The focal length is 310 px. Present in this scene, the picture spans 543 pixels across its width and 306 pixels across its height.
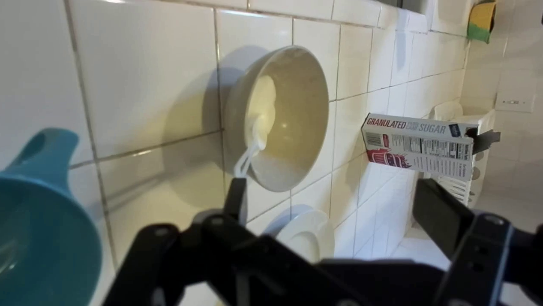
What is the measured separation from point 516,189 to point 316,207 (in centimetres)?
118.4

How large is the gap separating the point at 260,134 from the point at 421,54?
60.3 cm

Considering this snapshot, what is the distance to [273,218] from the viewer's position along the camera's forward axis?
0.388 meters

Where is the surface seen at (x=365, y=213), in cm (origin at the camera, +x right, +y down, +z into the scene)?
(19.7, 12.7, 65.4)

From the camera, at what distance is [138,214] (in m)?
0.241

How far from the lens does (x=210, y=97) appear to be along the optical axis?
27.2 cm

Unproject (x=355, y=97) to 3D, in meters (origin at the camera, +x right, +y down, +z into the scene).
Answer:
(0.134, -0.089, 0.502)

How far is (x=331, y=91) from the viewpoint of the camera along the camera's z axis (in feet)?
1.434

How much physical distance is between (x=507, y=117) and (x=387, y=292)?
55.66 inches

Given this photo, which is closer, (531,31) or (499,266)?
(499,266)

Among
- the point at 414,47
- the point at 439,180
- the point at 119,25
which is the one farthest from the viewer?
the point at 439,180

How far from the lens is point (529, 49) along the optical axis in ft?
3.583

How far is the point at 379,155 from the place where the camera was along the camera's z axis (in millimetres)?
572

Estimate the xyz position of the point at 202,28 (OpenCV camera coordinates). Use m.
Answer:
(-0.055, -0.099, 0.252)

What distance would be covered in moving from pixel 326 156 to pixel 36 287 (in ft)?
1.210

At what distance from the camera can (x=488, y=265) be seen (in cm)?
8.5

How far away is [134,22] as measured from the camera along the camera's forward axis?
211 millimetres

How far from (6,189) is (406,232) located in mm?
1044

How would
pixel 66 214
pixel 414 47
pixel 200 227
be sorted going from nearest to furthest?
1. pixel 200 227
2. pixel 66 214
3. pixel 414 47

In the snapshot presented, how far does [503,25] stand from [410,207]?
2.455 feet

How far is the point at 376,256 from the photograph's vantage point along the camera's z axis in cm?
78.6

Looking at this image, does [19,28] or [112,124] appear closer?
[19,28]

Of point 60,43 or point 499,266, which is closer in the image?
point 499,266
